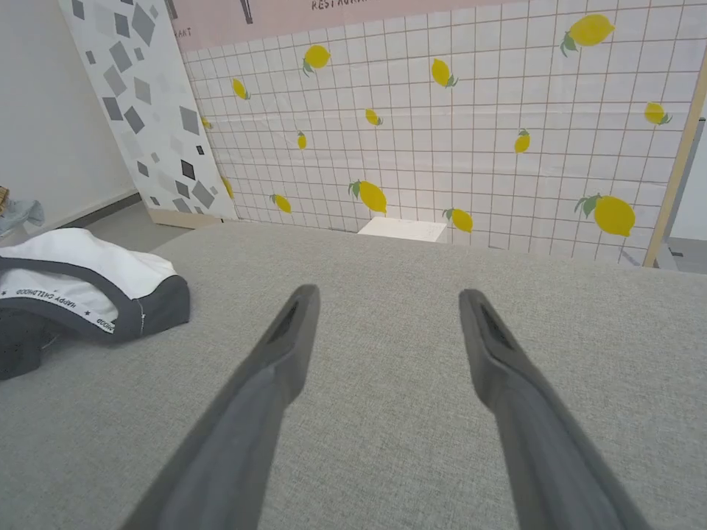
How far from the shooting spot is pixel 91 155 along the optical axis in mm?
1767

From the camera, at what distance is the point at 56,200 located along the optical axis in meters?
1.699

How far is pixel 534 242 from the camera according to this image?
0.851 meters

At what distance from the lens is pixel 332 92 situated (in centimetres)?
91.7

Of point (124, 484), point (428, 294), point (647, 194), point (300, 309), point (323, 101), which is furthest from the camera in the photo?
point (323, 101)

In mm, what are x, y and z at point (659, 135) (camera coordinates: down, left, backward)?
(-243, -570, -632)

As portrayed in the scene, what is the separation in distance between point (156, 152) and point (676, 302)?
5.067ft

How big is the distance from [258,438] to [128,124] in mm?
1621

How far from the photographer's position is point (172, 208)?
1.533 meters

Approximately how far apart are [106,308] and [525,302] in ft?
1.266

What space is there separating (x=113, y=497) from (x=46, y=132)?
1.946 metres

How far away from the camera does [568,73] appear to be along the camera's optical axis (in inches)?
25.89

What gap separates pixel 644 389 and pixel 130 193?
7.316 ft

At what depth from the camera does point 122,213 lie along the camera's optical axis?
6.117 feet

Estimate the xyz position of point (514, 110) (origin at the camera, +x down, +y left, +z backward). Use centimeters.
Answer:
(-32.3, -33.6, -73.6)

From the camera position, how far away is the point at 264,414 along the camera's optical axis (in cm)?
7.3

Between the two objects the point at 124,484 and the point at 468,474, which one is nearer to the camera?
the point at 468,474

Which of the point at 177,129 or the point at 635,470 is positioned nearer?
the point at 635,470

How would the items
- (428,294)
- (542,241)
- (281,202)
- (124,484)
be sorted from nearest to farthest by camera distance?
(124,484) → (428,294) → (542,241) → (281,202)

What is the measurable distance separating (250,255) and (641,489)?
0.430m

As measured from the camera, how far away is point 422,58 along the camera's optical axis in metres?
0.775

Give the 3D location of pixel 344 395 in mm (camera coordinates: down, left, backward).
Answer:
(90, 6, -252)

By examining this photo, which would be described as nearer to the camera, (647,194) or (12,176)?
(647,194)
